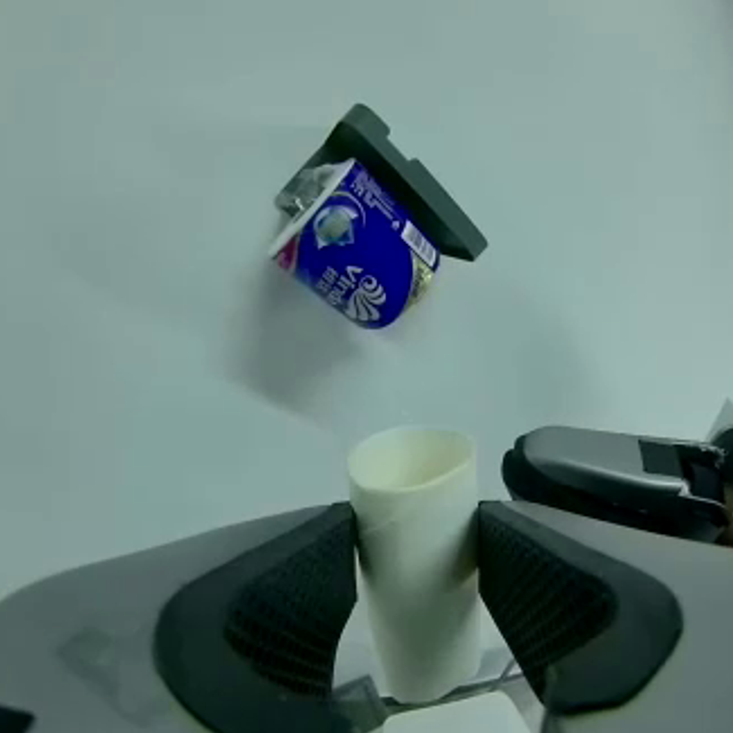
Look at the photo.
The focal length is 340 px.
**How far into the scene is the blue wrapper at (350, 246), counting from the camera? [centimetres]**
22.2cm

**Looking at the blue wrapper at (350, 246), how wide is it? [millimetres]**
100mm

